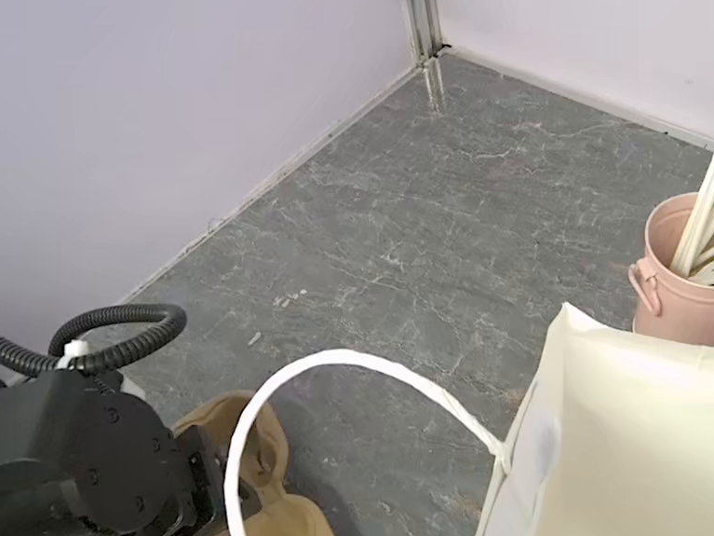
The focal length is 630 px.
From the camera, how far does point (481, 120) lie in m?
0.796

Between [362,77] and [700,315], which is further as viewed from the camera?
[362,77]

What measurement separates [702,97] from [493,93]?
0.840 ft

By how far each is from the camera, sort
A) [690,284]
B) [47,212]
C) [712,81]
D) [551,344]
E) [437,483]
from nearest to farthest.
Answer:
1. [551,344]
2. [690,284]
3. [437,483]
4. [712,81]
5. [47,212]

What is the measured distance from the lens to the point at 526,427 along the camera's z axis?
237 mm

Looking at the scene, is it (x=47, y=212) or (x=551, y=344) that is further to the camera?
(x=47, y=212)

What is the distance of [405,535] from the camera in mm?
484

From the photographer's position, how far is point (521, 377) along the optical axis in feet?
1.786

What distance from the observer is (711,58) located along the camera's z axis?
0.644m

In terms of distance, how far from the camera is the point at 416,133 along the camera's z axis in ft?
2.659

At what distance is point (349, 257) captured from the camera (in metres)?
0.698

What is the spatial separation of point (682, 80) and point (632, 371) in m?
0.553

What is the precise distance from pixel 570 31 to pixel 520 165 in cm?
18.3

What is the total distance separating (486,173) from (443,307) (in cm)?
18.9

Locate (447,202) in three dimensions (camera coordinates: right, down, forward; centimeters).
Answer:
(10.8, -6.9, 71.4)

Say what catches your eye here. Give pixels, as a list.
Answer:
- white paper bag (680, 517)

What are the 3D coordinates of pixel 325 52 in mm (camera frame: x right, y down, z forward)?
(-35, -268, 866)

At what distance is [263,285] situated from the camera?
70.4 cm
